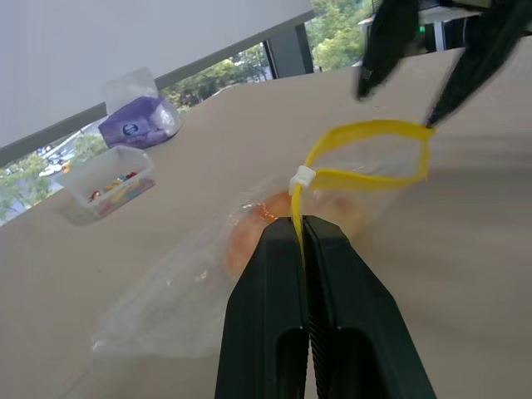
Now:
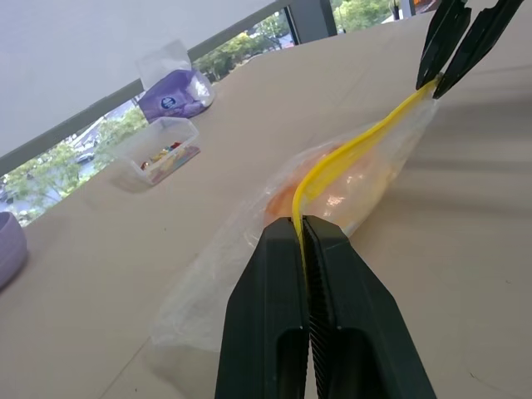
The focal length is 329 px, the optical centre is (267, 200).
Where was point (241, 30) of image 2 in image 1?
[226, 56]
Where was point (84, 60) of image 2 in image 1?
[56, 77]
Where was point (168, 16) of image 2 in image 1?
[149, 39]
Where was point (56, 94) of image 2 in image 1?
[22, 109]
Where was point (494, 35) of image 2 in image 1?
moved
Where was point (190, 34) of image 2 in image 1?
[171, 58]
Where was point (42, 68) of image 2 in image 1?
[9, 82]
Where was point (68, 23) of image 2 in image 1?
[42, 40]
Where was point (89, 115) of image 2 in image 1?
[56, 132]
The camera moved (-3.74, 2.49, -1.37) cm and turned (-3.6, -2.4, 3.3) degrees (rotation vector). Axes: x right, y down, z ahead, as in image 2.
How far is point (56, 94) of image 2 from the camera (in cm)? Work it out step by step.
Same point in image 1: (22, 109)
Lens distortion: too large to triangulate
Depth by eye: about 66.3 cm
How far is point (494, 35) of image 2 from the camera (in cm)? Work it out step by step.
Same point in image 1: it moved, so can't triangulate
Depth by eye: about 17.3 cm
